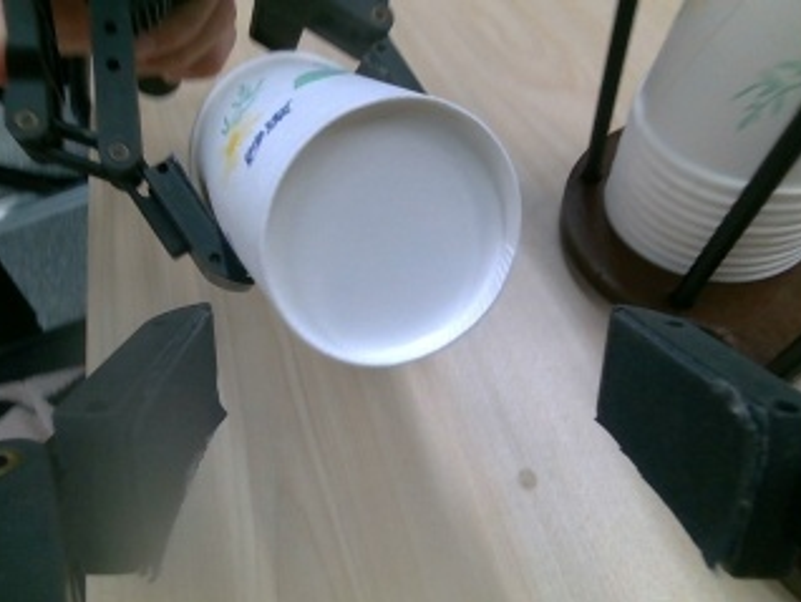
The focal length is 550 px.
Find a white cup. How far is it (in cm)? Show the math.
Location: (358, 182)
Opposite edges: (303, 335), (391, 86)
Size in pixels = √((391 - 303)² + (335 - 86)²) = 264 px
Real size ≈ 4.8 cm
Distance from the camera = focal length · real size / size in pixels = 550 · 4.8 / 264 = 10.0 cm
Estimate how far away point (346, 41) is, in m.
0.163
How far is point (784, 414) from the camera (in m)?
0.062
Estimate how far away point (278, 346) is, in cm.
22.0
